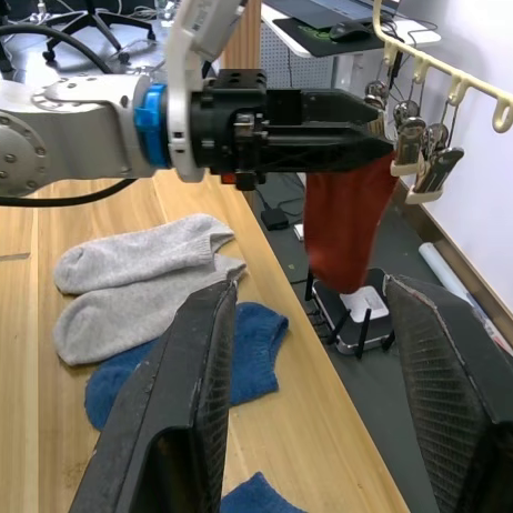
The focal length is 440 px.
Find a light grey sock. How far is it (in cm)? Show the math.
Location: (127, 258)
Edges: (54, 277), (231, 231)
Apparent size = sqrt((231 - 54)**2 + (277 - 231)**2) = 183 px
Actual size ~ 18.9 cm
Depth = focal length * actual size / apparent size = 440 * 18.9 / 183 = 45.4 cm
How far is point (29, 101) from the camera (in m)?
0.235
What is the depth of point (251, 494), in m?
0.310
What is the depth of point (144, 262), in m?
0.459
